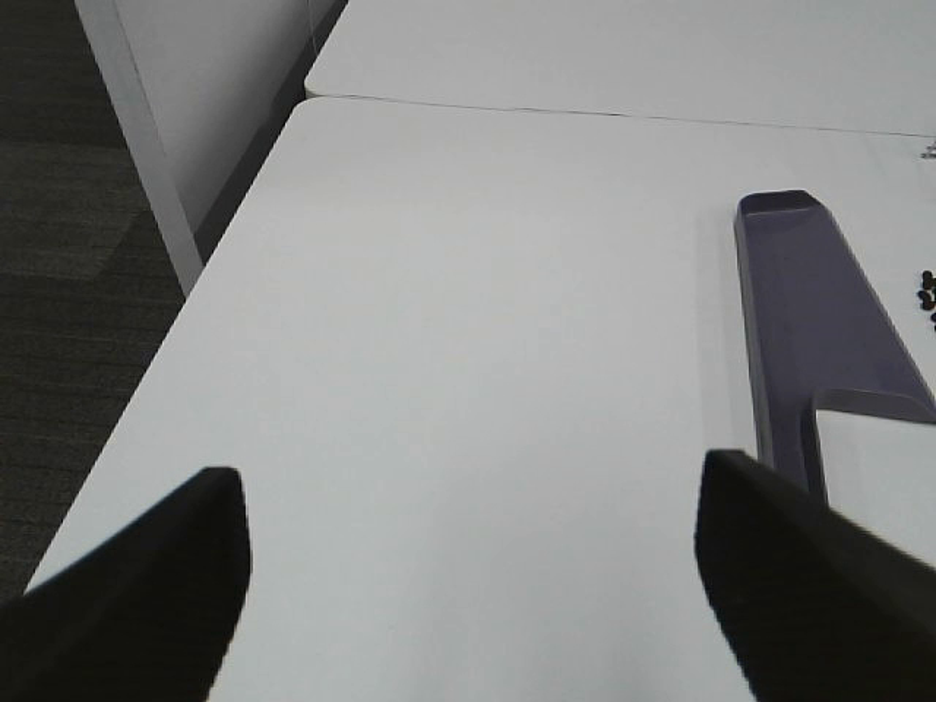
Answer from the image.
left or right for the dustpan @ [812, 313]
right
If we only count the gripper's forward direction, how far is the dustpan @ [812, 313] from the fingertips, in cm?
about 34.7 centimetres
